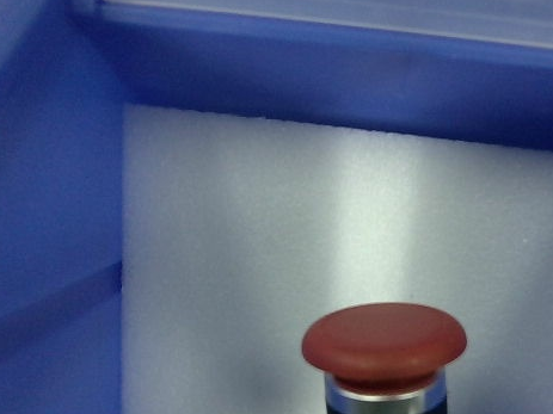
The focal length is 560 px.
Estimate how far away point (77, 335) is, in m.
0.16
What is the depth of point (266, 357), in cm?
19.8
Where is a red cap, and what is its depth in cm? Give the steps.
Pixel: (379, 348)
Opposite edges: (302, 348), (464, 348)
Apparent size = 464 - 302 = 162 px
True size ~ 4.0 cm
Distance = focal length * true size / apparent size = 560 * 4.0 / 162 = 13.8 cm
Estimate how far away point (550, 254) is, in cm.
18.9
